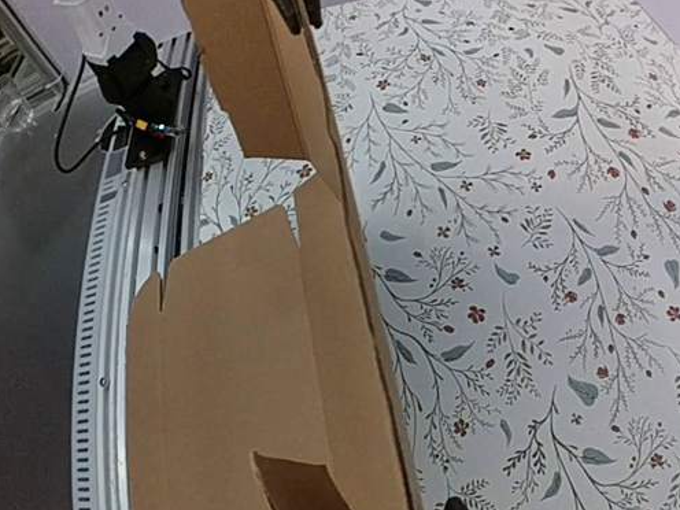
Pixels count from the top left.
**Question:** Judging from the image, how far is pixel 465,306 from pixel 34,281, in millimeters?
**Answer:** 563 millimeters

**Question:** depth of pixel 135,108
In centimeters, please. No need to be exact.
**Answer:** 60 centimeters

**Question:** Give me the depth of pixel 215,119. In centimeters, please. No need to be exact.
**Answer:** 62 centimeters

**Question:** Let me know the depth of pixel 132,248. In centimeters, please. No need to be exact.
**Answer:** 54 centimeters

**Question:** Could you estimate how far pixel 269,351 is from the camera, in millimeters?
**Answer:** 406 millimeters

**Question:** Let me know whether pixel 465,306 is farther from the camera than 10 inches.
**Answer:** Yes

